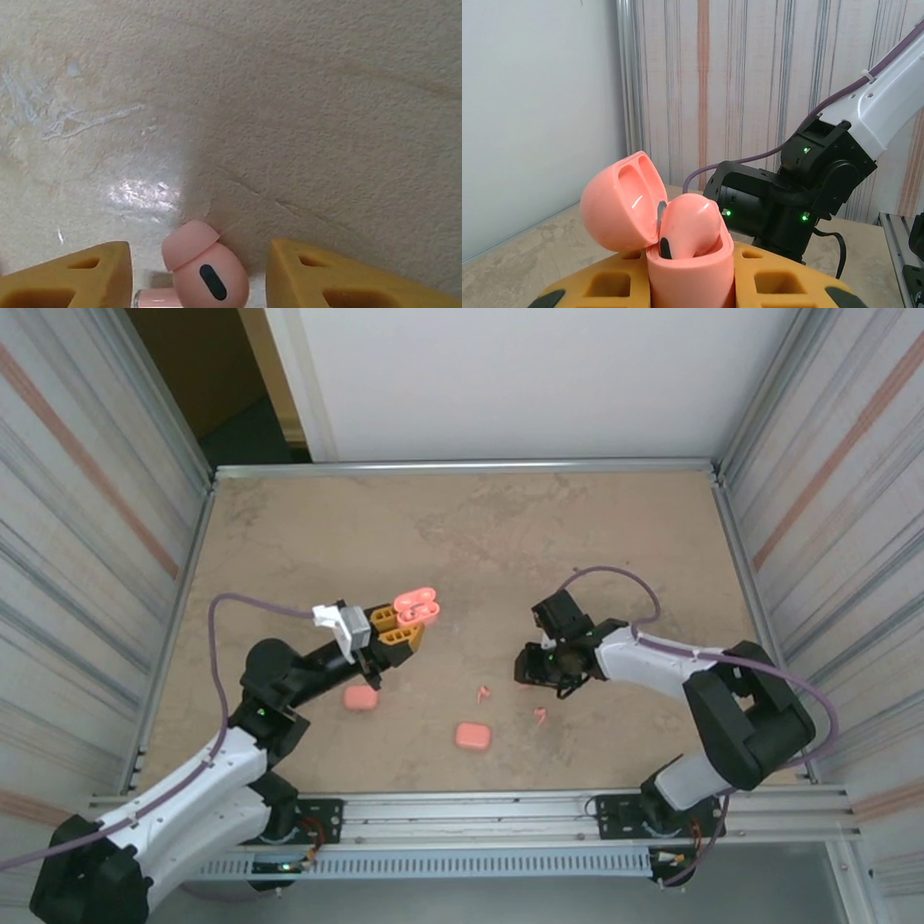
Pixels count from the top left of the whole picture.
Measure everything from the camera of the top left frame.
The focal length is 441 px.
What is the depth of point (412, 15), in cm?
7.6
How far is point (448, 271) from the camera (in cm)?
8.4
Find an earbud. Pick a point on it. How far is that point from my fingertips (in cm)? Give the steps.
Where the fingertips would meet: at (200, 260), depth ≈ 9.4 cm
Earbud: at (204, 279), depth ≈ 9.1 cm
Forward = object depth - fingertip depth = 9.1 - 9.4 = -0.3 cm
Right of the fingertips ≈ 0.1 cm
Down from the fingertips ≈ 0.3 cm
Straight-line distance = √(forward² + right² + down²) = √((-0.3)² + 0.1² + 0.3²) = 0.4 cm
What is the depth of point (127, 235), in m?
0.111
